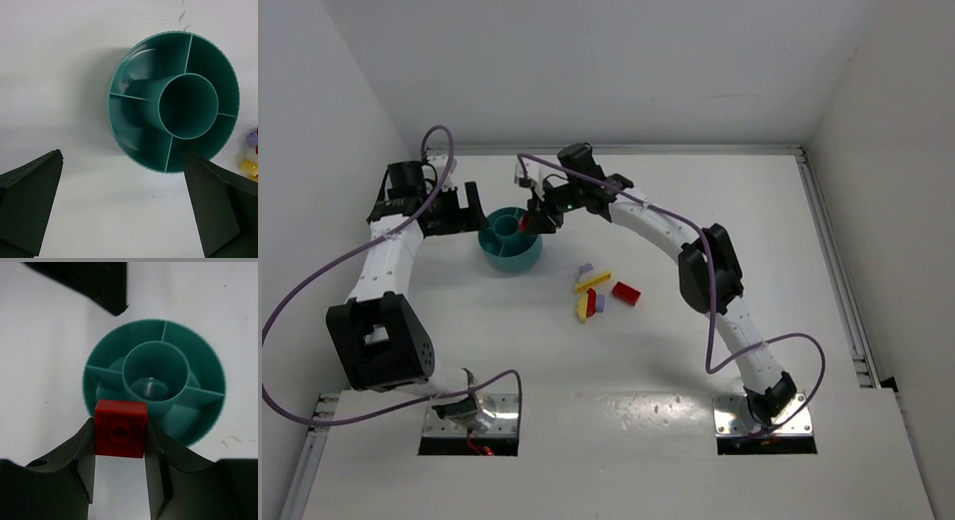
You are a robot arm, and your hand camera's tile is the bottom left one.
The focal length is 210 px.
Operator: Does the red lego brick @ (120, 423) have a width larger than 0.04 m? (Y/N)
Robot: N
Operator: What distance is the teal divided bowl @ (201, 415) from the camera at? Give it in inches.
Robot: 10.1 in
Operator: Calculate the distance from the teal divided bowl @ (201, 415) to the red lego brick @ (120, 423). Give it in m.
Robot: 0.162 m
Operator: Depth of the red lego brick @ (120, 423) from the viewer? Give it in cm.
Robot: 12.5 cm
